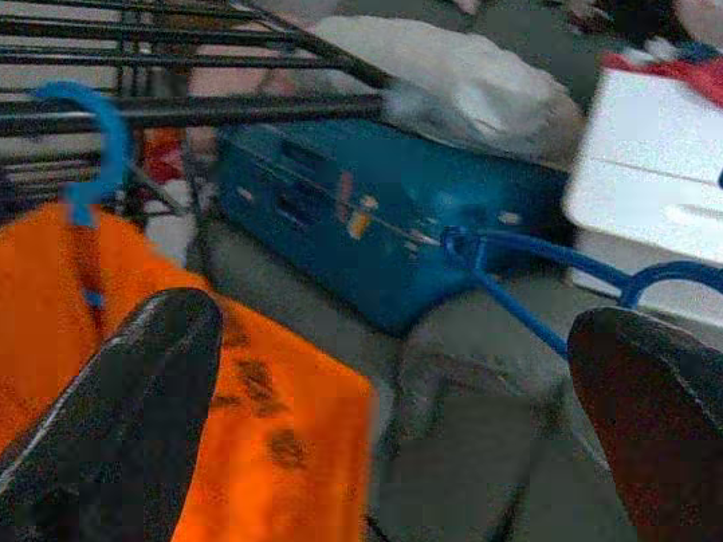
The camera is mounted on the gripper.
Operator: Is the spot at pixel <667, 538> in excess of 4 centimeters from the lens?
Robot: Yep.
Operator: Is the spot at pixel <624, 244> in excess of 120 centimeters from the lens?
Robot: Nope.
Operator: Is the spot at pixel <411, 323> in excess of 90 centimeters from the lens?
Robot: Nope.
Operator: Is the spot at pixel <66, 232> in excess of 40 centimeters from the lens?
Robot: Nope.
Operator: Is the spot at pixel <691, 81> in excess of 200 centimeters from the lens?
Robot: Nope.
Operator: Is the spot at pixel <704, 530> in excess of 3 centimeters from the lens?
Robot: Yep.
